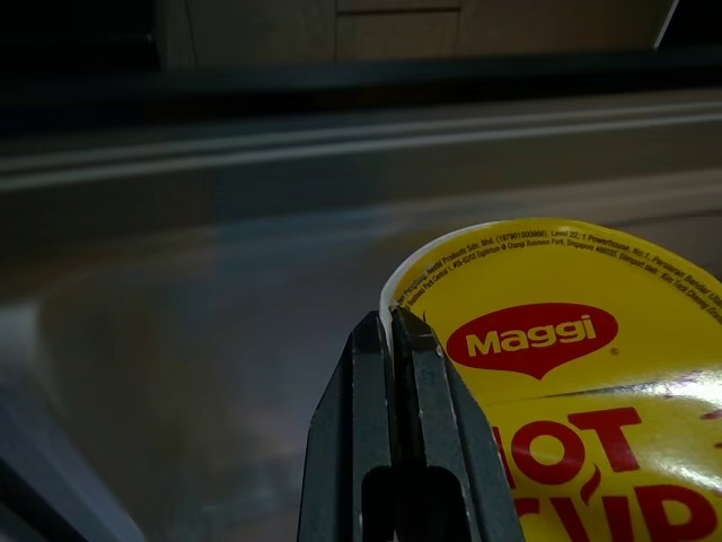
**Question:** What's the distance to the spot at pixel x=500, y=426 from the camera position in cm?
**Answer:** 11.0 cm.

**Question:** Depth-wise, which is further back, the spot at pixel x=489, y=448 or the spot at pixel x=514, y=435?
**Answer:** The spot at pixel x=514, y=435.

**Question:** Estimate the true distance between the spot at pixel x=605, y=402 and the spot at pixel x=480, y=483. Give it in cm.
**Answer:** 6.6 cm.

